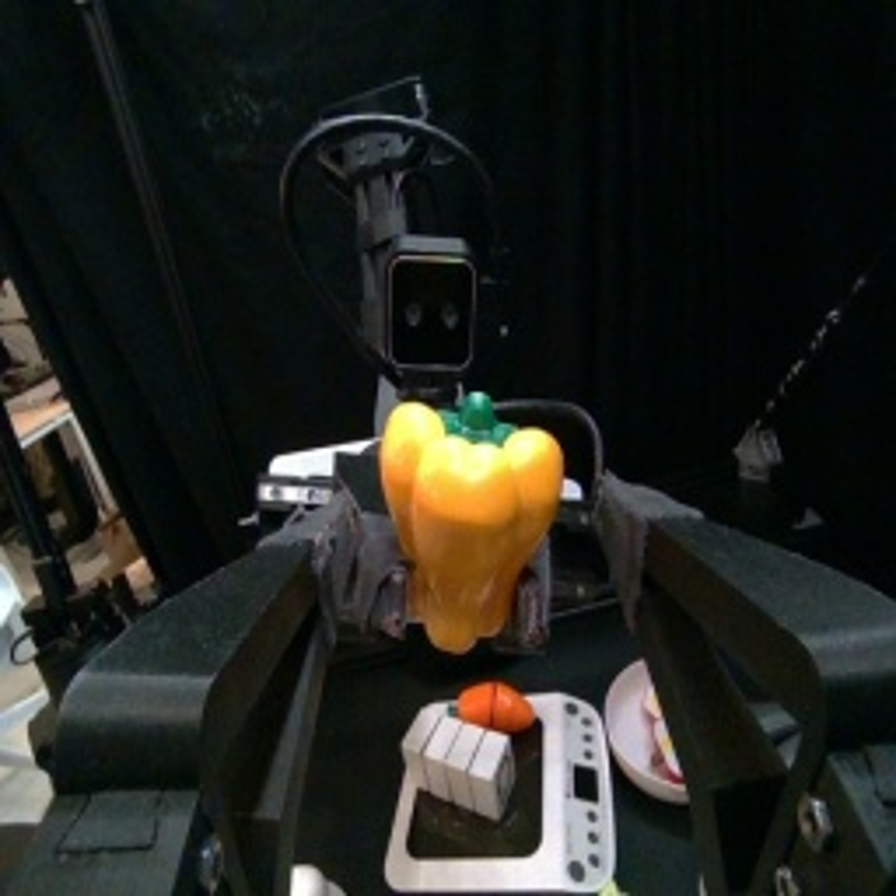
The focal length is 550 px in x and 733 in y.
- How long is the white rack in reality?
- 10.0 cm.
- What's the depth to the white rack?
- 45.4 cm.
